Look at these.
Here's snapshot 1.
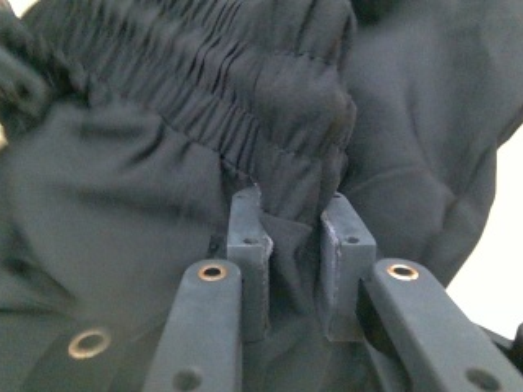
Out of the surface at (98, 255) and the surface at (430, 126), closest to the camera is the surface at (98, 255).
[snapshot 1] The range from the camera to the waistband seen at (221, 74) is 5.4 in.
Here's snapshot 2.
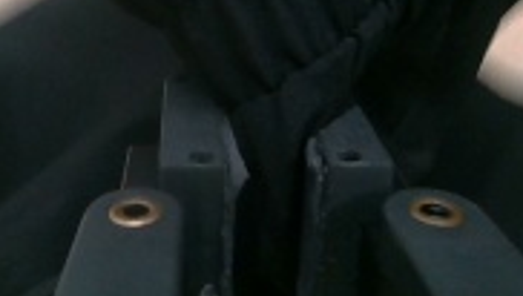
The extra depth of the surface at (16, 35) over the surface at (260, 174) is 6.6 in.
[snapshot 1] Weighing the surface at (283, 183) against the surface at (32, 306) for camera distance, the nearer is the surface at (283, 183).
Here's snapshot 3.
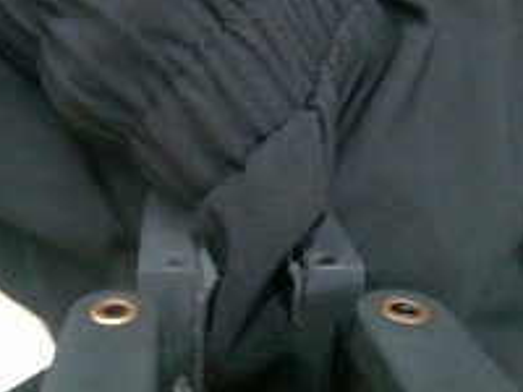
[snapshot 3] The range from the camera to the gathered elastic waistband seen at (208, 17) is 3.4 in.
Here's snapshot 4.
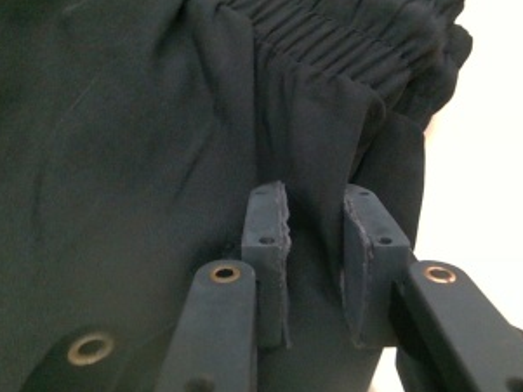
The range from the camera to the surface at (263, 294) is 3.0 in.
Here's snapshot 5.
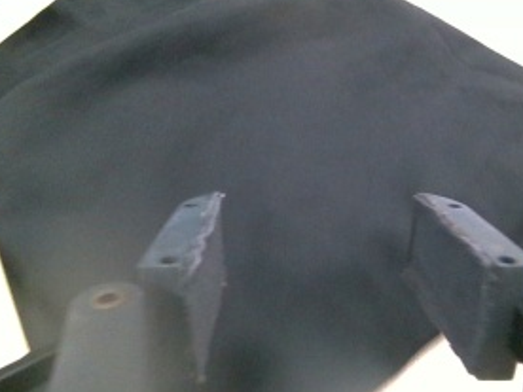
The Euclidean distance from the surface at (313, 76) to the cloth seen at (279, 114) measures 1.4 in.
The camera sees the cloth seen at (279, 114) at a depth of 8.7 in.
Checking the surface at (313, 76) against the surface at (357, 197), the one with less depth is the surface at (357, 197).
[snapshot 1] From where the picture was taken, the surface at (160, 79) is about 6.0 in away.
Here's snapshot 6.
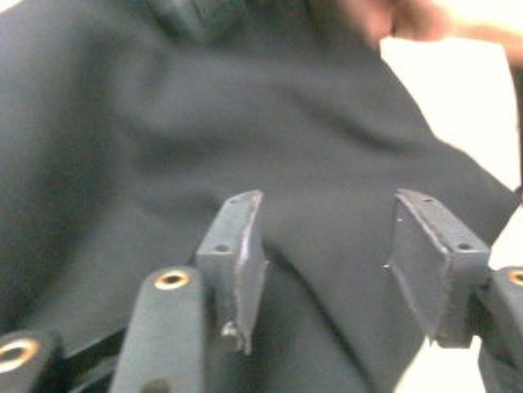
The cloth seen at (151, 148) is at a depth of 8.0 in.
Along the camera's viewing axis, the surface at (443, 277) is 2.6 in out.
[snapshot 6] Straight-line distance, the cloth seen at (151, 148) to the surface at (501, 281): 7.2 in.
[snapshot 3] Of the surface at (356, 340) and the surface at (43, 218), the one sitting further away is the surface at (43, 218).
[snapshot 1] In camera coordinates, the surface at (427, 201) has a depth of 5.7 in.
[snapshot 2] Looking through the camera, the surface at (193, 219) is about 3.2 in away.
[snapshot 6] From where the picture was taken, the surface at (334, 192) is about 8.4 in away.
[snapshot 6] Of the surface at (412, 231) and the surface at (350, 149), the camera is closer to the surface at (412, 231).
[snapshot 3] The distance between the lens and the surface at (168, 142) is 3.3 in.
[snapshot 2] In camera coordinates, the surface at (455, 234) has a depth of 2.8 in.
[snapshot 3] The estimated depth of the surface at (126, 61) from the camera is 3.3 in.
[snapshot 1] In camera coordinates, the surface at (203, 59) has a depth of 5.6 in.
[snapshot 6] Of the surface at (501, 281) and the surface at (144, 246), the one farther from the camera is the surface at (144, 246).
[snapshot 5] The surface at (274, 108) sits 8.8 in from the camera.
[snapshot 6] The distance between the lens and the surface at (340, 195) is 8.3 in.
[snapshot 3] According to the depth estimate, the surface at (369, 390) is 2.8 in from the camera.
